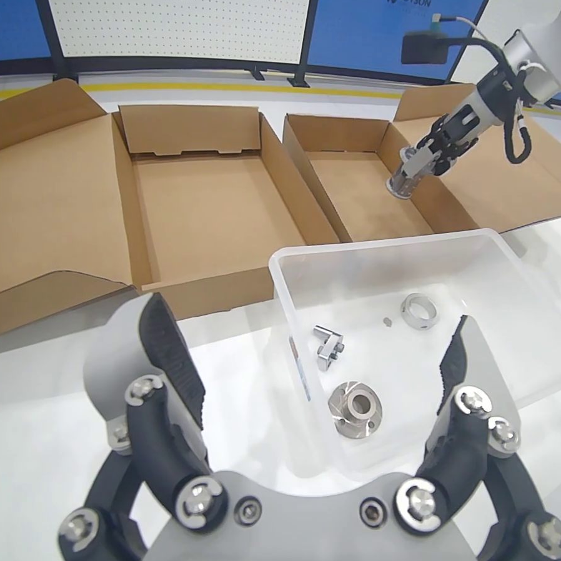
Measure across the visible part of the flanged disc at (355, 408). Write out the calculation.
True span ≈ 5.6 cm
Edge pixels: (346, 382), (365, 437)
Span in pixels = √((365 - 346)² + (437 - 382)²) = 58 px
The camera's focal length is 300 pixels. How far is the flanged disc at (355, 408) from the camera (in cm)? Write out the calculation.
Distance from the camera = focal length · true span / span in pixels = 300 · 5.6 / 58 = 29.0 cm
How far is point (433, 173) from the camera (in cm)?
39.6
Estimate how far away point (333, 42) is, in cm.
175.9
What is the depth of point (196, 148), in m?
0.469
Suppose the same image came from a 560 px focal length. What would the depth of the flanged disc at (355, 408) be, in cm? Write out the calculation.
Distance from the camera = focal length · true span / span in pixels = 560 · 5.6 / 58 = 54.1 cm
